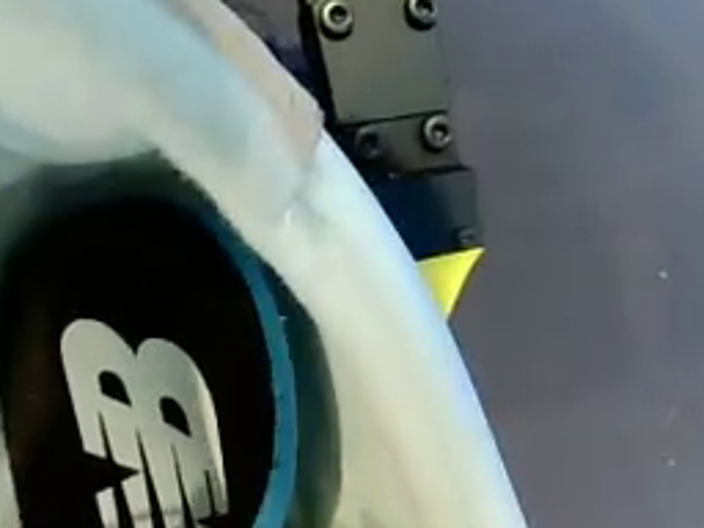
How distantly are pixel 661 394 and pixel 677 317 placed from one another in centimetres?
2.5

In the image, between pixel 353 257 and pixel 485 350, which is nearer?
pixel 353 257

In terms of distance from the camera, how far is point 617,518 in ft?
0.489

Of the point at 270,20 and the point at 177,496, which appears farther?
the point at 270,20

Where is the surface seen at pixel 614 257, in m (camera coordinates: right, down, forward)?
(0.081, -0.005, 0.166)

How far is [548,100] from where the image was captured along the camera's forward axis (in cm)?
17.3

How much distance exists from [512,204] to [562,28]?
0.074 metres

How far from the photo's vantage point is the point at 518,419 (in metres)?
0.149

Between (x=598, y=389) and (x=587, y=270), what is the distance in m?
0.034

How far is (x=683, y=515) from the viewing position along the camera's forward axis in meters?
0.154

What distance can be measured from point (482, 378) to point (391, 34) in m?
0.094

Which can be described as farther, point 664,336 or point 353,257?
point 664,336

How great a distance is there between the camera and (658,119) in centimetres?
18.2

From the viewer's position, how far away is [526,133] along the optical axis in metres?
0.169

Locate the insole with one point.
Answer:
(149, 435)

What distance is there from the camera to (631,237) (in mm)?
168

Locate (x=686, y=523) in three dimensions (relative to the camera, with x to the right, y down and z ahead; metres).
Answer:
(0.114, 0.076, 0.153)

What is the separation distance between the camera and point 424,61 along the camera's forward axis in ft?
0.291
